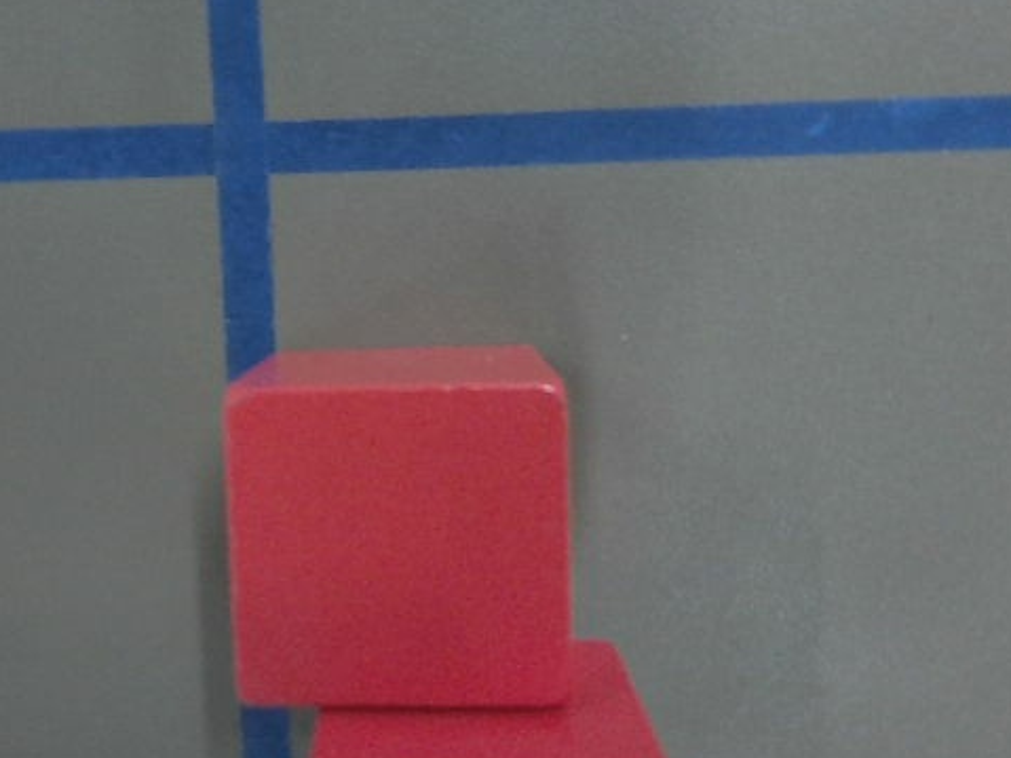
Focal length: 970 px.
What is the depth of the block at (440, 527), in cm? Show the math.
Real size ~ 4.9 cm
Opposite edges: (230, 531), (565, 525)
Apparent size = sqrt((565 - 230)**2 + (531 - 525)**2) = 335 px
Distance = focal length * real size / apparent size = 970 * 4.9 / 335 = 14.2 cm
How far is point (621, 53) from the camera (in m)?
0.18
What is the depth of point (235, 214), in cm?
18.9
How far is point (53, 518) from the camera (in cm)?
19.7
